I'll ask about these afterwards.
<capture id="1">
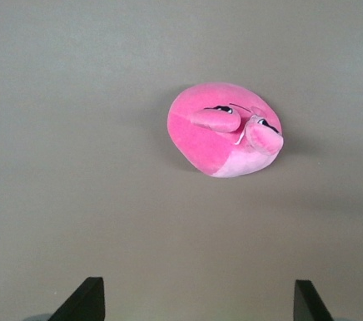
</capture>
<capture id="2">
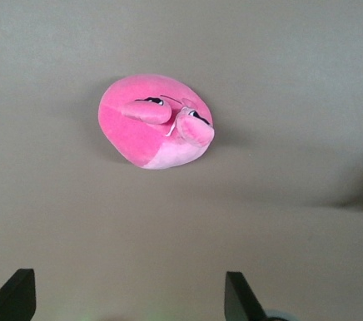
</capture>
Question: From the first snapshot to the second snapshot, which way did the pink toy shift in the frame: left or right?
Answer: Left.

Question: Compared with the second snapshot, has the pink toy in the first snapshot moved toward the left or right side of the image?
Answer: Right.

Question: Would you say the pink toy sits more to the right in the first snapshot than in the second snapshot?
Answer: Yes.

